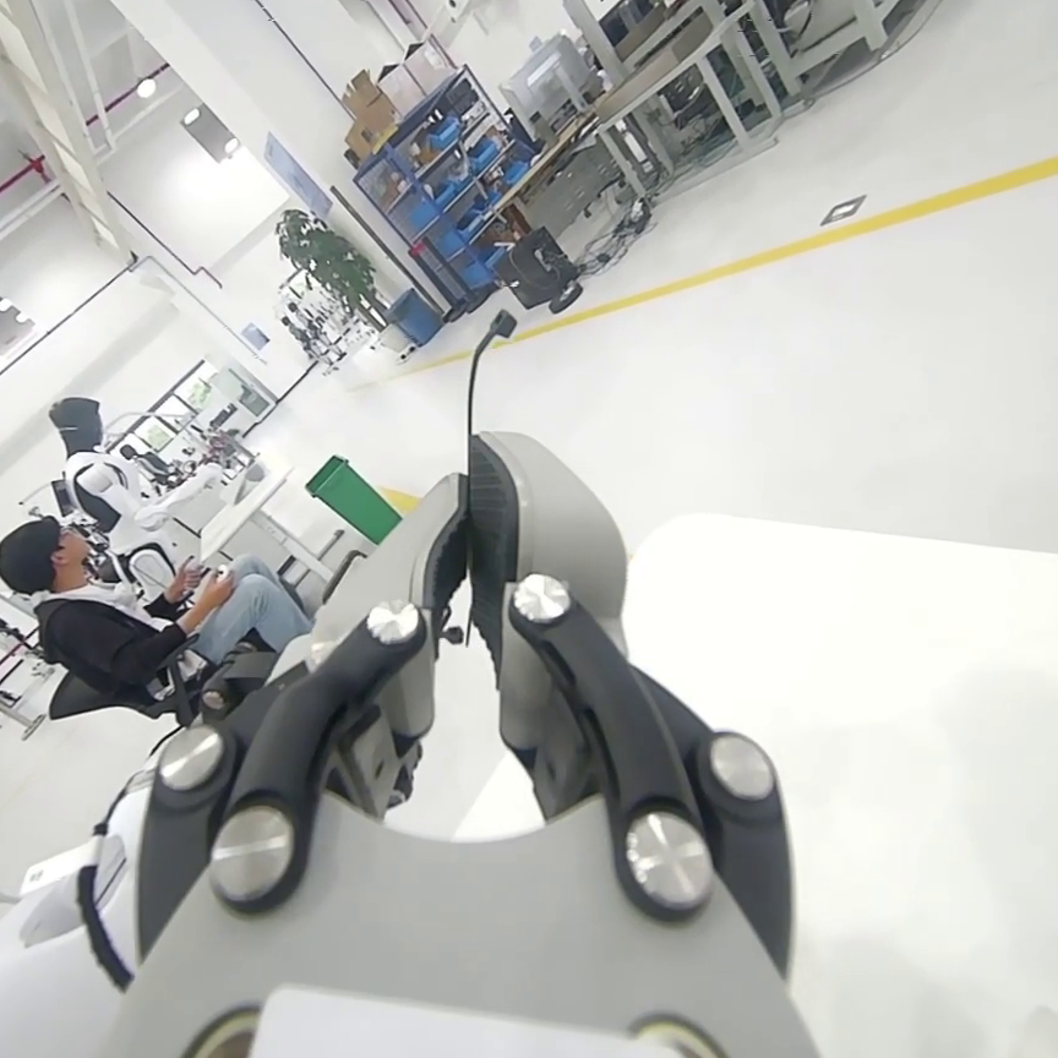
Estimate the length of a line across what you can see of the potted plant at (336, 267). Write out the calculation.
True span ≈ 118.2 cm
Endpoints: (279, 220), (377, 301)
Apparent span = √((377 - 279)² + (301 - 220)²) = 127 px
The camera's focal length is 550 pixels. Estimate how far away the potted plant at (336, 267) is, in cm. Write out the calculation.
Depth = focal length × true span / apparent span = 550 × 118.2 / 127 = 511.9 cm
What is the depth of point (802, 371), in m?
1.614
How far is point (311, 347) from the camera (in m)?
6.217
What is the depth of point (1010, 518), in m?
0.978
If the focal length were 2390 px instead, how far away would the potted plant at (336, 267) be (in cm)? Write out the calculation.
Depth = focal length × true span / apparent span = 2390 × 118.2 / 127 = 2224.4 cm
